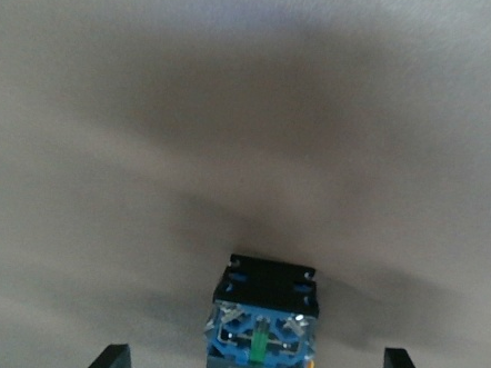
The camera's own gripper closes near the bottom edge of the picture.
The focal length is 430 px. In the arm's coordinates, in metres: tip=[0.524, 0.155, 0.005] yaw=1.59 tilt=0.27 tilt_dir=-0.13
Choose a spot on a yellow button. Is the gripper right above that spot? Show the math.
Yellow button: at (256, 360)
Spot straight below the gripper: (261, 357)
Gap right in the picture ≈ 0.000 m
Gap up in the picture ≈ 0.014 m
Picture right, in the arm's axes = (cos(yaw), sin(yaw)) = (cos(1.59), sin(1.59)) = (-0.019, 1.000)
Picture up, in the arm's axes = (-sin(yaw), cos(yaw)) = (-1.000, -0.019)
Move = gap right · picture right + gap up · picture up = 0.000 · (-0.019, 1.000) + 0.014 · (-1.000, -0.019) = (-0.014, 0.000) m
Target = tip + move = (0.524, 0.155) + (-0.014, 0.000) = (0.510, 0.155) m
Length of the move = √((-0.014)² + 0.000²) = 0.014 m
Lined up (within 0.02 m)? 0.014 < 0.02, so yes
